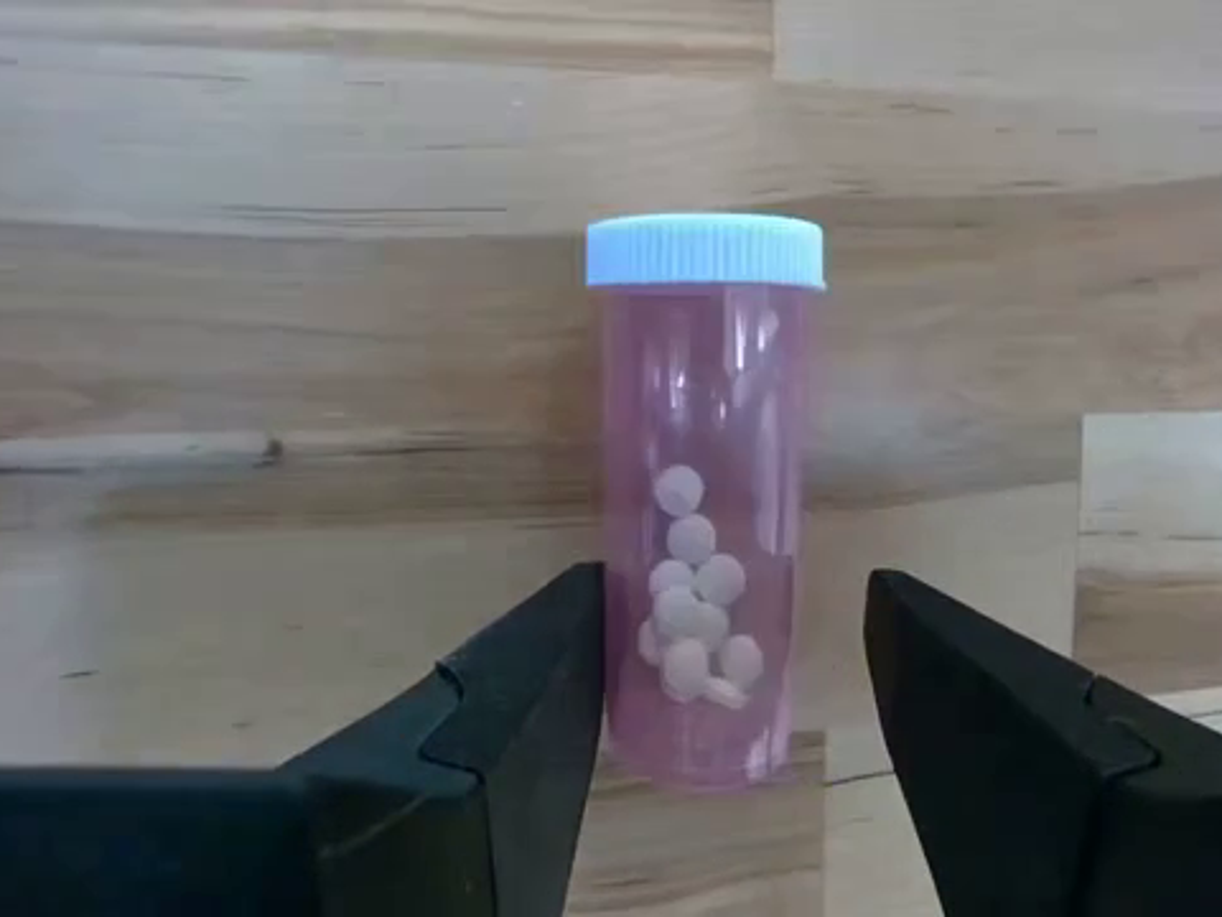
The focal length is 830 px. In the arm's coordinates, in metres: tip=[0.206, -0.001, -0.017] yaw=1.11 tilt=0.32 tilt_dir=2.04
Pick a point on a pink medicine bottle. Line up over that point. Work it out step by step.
Pink medicine bottle: at (706, 278)
Going straight down, the gripper lands at: (751, 609)
Error right in the picture ~ -0.008 m
Error up in the picture ~ 0.042 m
Picture right, in the arm's axes = (cos(yaw), sin(yaw)) = (cos(1.11), sin(1.11)) = (0.445, 0.896)
Picture up, in the arm's axes = (-sin(yaw), cos(yaw)) = (-0.896, 0.445)
Move = error right * picture right + error up * picture up = -0.008 * (0.445, 0.896) + 0.042 * (-0.896, 0.445) = (-0.041, 0.012) m
Target = tip + move = (0.206, -0.001) + (-0.041, 0.012) = (0.165, 0.011) m
Length of the move = sqrt((-0.041)**2 + 0.012**2) = 0.043 m
Already lined up (within 0.02 m)? 0.043 >= 0.02, so no
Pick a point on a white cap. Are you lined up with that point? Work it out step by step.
White cap: at (660, 245)
Going straight down, the gripper lands at: (751, 609)
Error right in the picture ~ -0.014 m
Error up in the picture ~ 0.046 m
Picture right, in the arm's axes = (cos(yaw), sin(yaw)) = (cos(1.11), sin(1.11)) = (0.445, 0.896)
Picture up, in the arm's axes = (-sin(yaw), cos(yaw)) = (-0.896, 0.445)
Move = error right * picture right + error up * picture up = -0.014 * (0.445, 0.896) + 0.046 * (-0.896, 0.445) = (-0.047, 0.008) m
Target = tip + move = (0.206, -0.001) + (-0.047, 0.008) = (0.159, 0.007) m
Length of the move = sqrt((-0.047)**2 + 0.008**2) = 0.048 m
Lined up (within 0.02 m)? 0.048 >= 0.02, so no
